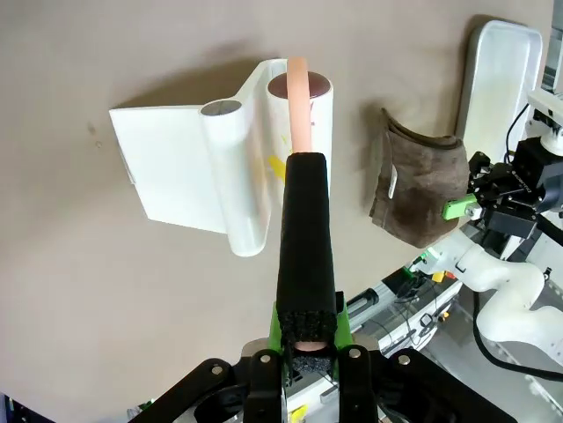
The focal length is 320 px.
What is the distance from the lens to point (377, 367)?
3.82 inches

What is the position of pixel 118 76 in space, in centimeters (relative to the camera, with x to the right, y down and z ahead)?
(-11.5, -9.9, 19.0)

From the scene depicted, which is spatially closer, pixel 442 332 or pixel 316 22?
pixel 316 22

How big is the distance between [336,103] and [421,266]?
0.792 m

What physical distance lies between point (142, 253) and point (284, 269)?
22.4 cm

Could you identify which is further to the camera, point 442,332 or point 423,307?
point 442,332

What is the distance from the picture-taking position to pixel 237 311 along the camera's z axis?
413 mm

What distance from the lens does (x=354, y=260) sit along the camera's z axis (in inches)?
19.34

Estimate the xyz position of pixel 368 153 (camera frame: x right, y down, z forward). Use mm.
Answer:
(103, -74, 365)

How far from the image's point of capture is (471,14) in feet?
1.031

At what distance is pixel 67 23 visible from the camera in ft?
0.486

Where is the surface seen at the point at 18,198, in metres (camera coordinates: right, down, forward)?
(-0.209, -0.014, 0.191)

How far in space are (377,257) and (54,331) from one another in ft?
1.610

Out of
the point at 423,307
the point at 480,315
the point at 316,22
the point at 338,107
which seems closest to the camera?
the point at 316,22

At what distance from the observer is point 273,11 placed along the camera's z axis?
21.7 centimetres

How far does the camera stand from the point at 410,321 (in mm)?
1060

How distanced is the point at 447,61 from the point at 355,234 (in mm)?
274

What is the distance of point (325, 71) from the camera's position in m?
0.274

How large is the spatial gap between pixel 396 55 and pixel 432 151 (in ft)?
0.388

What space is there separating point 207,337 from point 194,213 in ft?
0.818

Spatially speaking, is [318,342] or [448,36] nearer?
[318,342]

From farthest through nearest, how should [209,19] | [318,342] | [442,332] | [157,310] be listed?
[442,332], [157,310], [209,19], [318,342]

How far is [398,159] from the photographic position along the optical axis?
31.1cm
